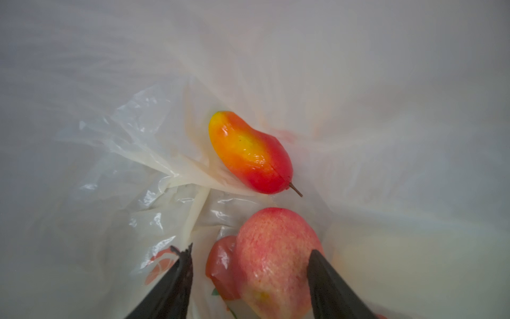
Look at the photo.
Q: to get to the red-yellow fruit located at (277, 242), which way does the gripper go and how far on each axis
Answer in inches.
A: right: 0.5; up: 0.2; forward: 0.3
